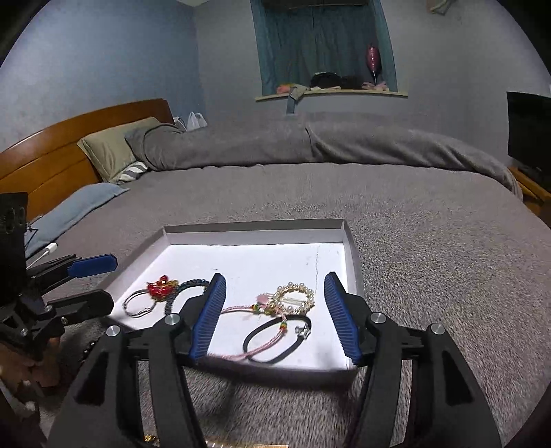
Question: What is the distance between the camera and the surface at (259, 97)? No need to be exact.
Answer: Roughly 202 cm from the viewpoint.

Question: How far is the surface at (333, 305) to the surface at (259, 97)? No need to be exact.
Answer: The distance is about 241 cm.

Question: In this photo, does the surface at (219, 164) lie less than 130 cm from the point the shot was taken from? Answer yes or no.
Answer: Yes.

